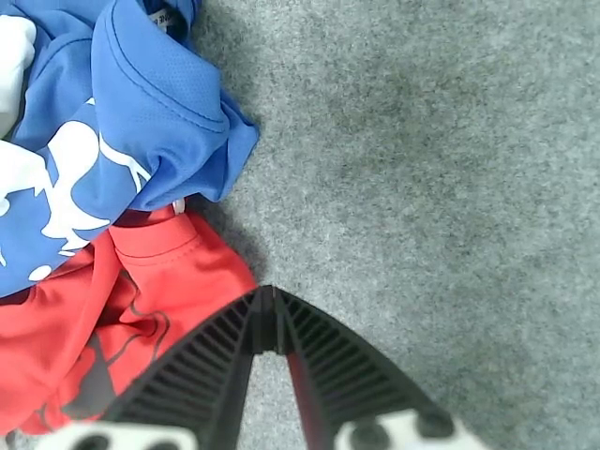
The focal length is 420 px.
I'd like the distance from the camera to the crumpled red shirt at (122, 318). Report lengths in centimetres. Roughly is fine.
Looking through the camera, the crumpled red shirt at (122, 318) is about 23 centimetres away.
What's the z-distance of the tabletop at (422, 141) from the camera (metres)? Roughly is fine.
The camera is separated from the tabletop at (422, 141) by 0.23 metres.
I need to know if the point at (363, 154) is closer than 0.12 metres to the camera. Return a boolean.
false
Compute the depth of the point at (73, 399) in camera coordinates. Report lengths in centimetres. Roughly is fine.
The point at (73, 399) lies at roughly 22 centimetres from the camera.
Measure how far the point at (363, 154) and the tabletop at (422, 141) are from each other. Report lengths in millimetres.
Measured in 3D, the distance from the point at (363, 154) to the tabletop at (422, 141) is 32 millimetres.
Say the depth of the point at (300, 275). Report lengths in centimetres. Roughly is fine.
The camera sees the point at (300, 275) at a depth of 24 centimetres.
